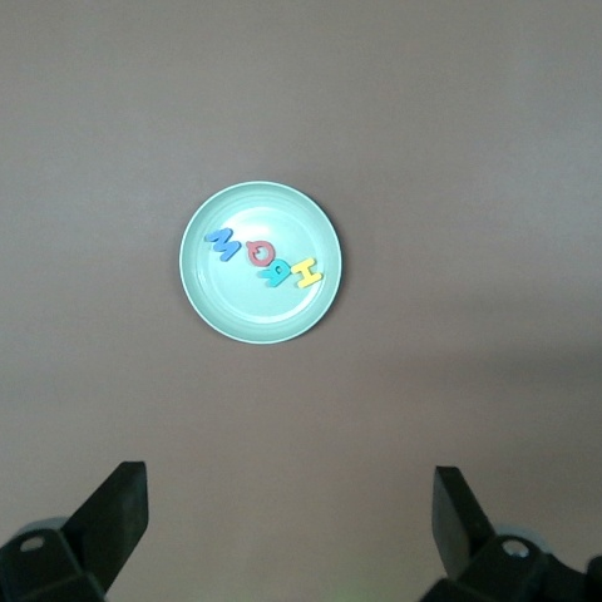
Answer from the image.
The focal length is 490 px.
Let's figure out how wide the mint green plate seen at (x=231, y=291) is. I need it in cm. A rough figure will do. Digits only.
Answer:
20
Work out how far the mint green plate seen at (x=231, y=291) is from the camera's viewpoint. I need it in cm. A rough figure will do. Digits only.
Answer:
62
